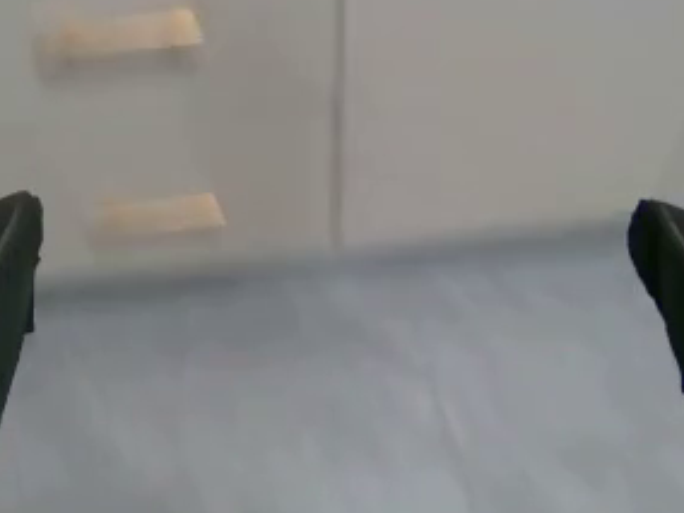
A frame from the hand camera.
The distance between the camera and the surface at x=230, y=63 comes out to 74.9 cm.
As the crow flies, the surface at x=80, y=287 to the surface at x=230, y=63 is 44.8 cm.
The surface at x=335, y=338 appears at a camera distance of 102.1 cm.
The surface at x=160, y=15 sits 69.8 cm from the camera.
The estimated depth of the surface at x=490, y=453 from the camera is 92.8 cm.
